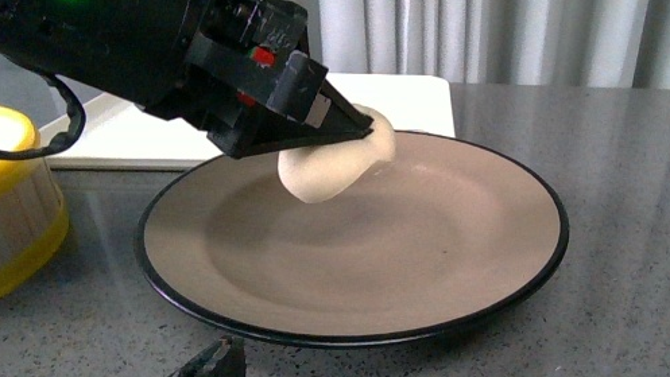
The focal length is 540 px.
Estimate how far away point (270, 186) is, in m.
0.342
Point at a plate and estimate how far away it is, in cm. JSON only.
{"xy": [450, 233], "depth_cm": 31.6}
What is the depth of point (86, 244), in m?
0.346
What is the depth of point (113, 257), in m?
0.332
